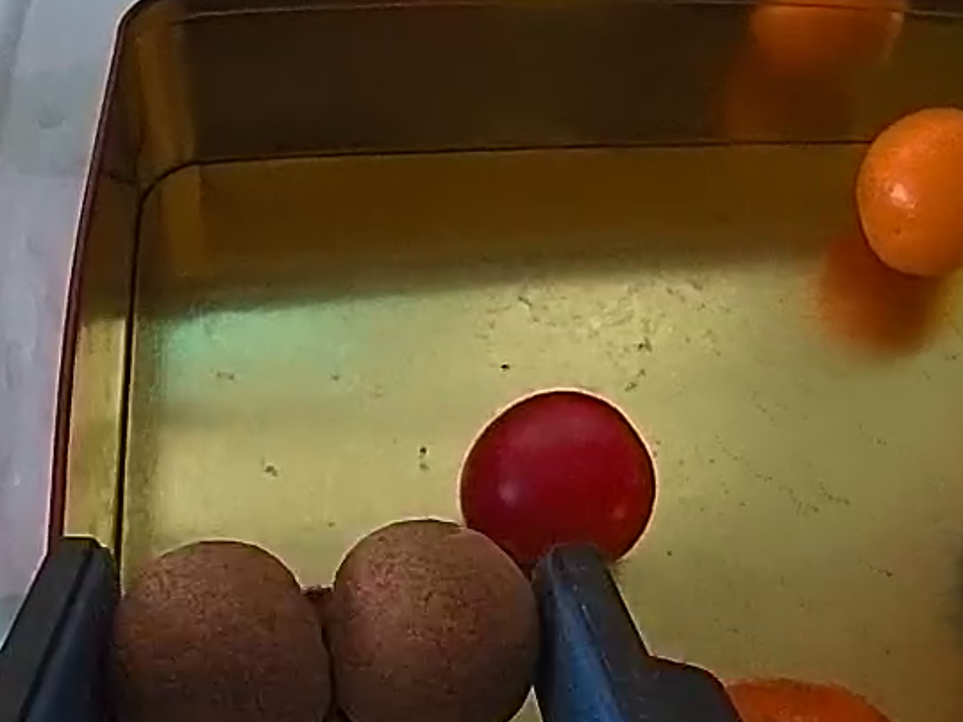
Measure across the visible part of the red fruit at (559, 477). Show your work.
Physical size ~ 3.1 cm
Opposite edges: (459, 489), (653, 467)
Apparent size = sqrt((653 - 459)**2 + (489 - 467)**2) = 195 px
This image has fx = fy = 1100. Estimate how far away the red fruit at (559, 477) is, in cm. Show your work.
Distance from the camera = focal length * physical size / apparent size = 1100 * 3.1 / 195 = 17.5 cm
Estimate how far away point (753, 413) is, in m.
0.201
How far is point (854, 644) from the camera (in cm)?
16.8
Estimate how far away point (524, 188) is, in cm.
24.0
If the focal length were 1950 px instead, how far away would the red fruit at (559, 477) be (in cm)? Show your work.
Distance from the camera = focal length * physical size / apparent size = 1950 * 3.1 / 195 = 31.0 cm
